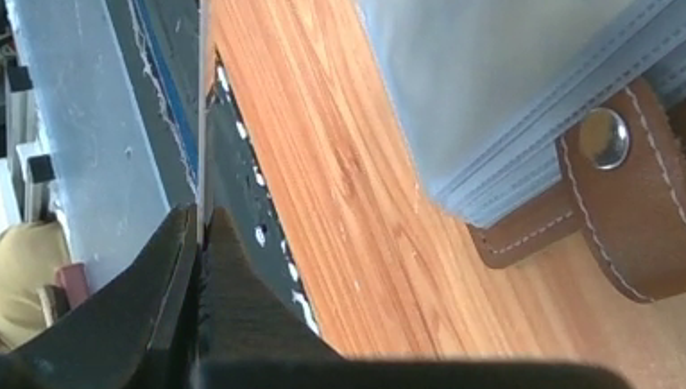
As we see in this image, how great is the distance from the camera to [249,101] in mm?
284

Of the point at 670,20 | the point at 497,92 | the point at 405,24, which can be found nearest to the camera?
the point at 670,20

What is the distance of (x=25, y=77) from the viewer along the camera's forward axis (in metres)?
0.806

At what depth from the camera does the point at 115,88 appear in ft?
1.483

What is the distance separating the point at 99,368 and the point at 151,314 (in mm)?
18

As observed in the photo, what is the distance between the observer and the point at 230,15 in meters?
0.282

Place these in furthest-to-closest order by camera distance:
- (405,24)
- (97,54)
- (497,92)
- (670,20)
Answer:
(97,54) > (405,24) > (497,92) > (670,20)

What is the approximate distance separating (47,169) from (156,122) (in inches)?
17.60

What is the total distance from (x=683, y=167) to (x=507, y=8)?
3.8cm

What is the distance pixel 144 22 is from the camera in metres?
0.370

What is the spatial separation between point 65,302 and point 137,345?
0.654 metres

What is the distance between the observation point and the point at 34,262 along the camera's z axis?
2.804 ft

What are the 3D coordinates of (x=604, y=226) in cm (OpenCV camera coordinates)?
(4.0, 0.5, 12.8)

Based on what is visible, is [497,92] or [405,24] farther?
[405,24]

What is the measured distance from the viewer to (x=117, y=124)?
0.465m

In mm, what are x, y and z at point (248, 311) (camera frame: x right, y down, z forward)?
(-12, 14, 92)

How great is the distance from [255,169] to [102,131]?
0.856 feet

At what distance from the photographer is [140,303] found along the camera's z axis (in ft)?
0.300

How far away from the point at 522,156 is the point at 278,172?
14.1 centimetres

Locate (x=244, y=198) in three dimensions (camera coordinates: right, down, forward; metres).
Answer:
(-0.041, 0.001, 0.310)

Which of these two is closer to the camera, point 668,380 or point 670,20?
point 670,20

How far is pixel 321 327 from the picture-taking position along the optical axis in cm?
27.1

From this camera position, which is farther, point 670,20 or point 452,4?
point 452,4
